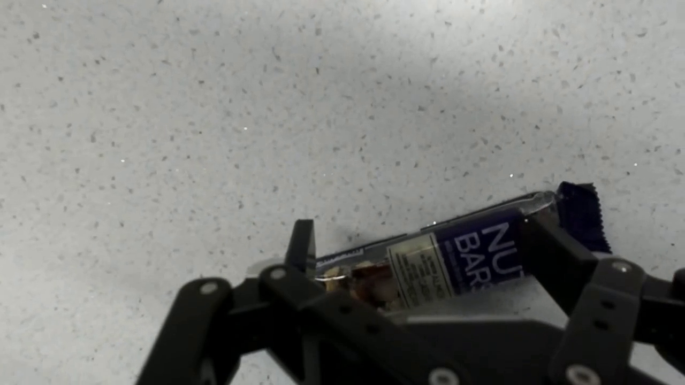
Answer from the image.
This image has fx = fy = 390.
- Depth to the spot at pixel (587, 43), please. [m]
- 0.168 meters
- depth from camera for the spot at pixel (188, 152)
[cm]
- 19.4 centimeters
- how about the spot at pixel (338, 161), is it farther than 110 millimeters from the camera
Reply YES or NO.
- YES
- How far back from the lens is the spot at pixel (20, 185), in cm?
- 20.6 centimeters
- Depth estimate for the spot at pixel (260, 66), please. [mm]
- 181 millimeters
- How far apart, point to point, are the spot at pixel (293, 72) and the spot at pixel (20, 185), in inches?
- 6.2 inches
